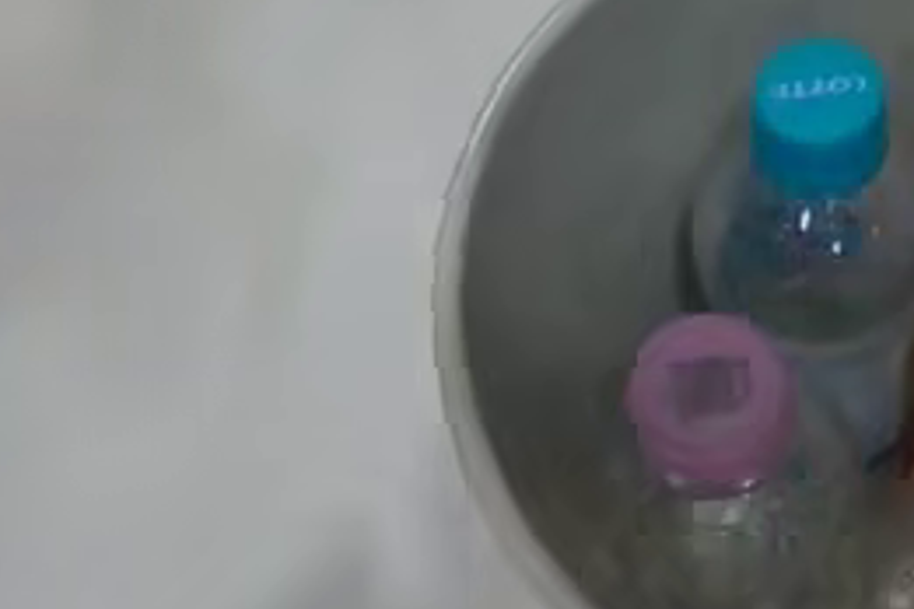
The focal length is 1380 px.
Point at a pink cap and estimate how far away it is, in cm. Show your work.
Position in the image: (709, 400)
Edges: (625, 400), (796, 400)
Size in the image = 796 - 625 = 171 px
Real size: about 3.5 cm
Depth = focal length * real size / size in the image = 1380 * 3.5 / 171 = 28.2 cm
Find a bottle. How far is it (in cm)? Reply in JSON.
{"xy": [814, 222], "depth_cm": 32.0}
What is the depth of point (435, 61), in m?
0.583
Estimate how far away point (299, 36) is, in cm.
59.8
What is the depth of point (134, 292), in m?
0.555
